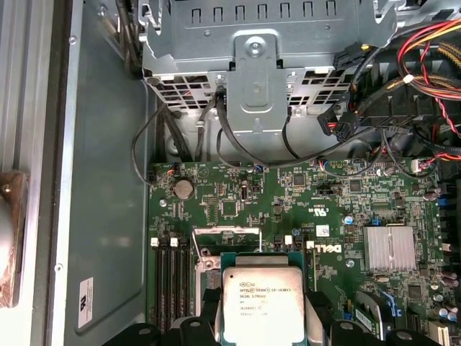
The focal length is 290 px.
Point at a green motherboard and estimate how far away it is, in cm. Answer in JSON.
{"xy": [318, 214], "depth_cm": 29.8}
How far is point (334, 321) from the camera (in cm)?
11.0
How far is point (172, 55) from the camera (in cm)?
24.0
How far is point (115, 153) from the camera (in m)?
0.244
